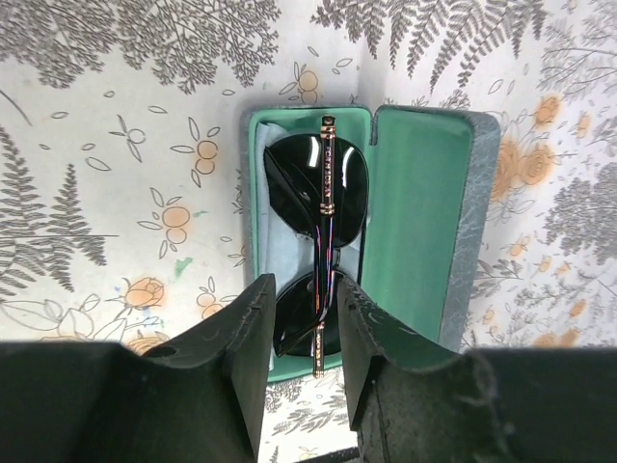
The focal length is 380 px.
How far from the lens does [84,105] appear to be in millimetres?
156

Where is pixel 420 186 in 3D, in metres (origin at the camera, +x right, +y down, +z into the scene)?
(0.050, -0.022, 0.170)

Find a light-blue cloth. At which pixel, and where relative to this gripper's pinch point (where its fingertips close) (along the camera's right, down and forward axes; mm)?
[281, 253], offset (-13, -9, 58)

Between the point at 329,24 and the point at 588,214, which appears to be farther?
the point at 588,214

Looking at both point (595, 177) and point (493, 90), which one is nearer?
point (493, 90)

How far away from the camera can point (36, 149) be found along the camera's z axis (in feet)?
0.506

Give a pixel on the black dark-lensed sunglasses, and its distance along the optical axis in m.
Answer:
(318, 207), 0.189 m

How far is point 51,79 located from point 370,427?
17.0cm

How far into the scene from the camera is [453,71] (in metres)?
0.220

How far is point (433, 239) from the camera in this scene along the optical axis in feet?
0.545

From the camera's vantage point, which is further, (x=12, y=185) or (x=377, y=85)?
(x=377, y=85)

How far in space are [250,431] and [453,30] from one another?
0.735 ft

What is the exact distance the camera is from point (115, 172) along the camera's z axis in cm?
16.9

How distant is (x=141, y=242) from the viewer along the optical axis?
0.605 ft

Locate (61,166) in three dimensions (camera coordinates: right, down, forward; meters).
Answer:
(-0.107, -0.029, 0.160)

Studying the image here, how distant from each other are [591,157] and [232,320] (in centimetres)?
33.1

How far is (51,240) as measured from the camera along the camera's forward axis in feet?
0.552

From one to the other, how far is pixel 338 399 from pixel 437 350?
229mm

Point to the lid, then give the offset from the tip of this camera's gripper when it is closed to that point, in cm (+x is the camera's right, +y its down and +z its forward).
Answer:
[419,222], offset (5.3, -2.5, 2.5)

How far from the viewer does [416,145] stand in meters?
0.168
